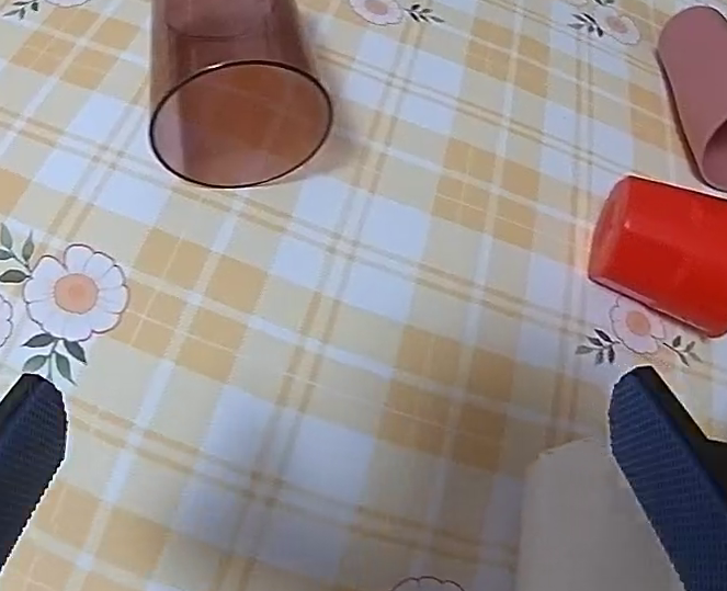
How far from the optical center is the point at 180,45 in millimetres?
224

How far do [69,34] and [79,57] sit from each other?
0.02m

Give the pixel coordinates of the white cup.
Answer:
(591, 537)

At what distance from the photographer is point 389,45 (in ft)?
1.11

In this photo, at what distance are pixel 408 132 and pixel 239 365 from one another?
142 millimetres

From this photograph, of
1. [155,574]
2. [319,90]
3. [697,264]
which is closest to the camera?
[155,574]

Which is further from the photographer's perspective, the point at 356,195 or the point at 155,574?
the point at 356,195

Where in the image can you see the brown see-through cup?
[238, 66]

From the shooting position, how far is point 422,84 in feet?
1.08

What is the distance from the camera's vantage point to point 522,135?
0.33 metres

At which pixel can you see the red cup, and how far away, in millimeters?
(678, 251), 259 millimeters

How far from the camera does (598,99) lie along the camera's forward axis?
36.3 cm

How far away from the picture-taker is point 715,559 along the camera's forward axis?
0.259 feet

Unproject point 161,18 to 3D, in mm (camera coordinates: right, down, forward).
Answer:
(-80, -107, 240)

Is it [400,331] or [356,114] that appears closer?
[400,331]

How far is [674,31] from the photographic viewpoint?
0.36 meters

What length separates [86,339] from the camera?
22.9 centimetres

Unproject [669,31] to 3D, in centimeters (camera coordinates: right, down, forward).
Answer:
(19.6, -15.9, 37.2)

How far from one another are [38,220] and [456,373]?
0.17 metres

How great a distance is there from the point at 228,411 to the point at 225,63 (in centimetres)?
12.0
